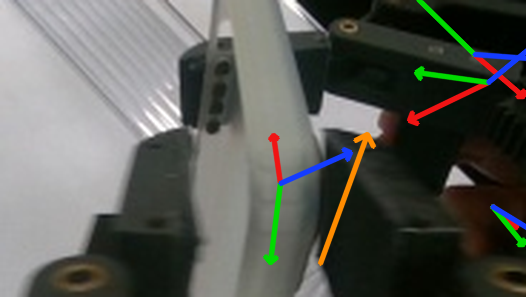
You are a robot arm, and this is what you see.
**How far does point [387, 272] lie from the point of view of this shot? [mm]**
approx. 74 millimetres

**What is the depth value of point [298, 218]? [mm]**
approx. 89 millimetres

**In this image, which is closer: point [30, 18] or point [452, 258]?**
point [452, 258]

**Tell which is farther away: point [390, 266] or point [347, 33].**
point [347, 33]

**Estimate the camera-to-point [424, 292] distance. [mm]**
approx. 75 millimetres

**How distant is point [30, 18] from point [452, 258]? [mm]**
approx. 318 millimetres

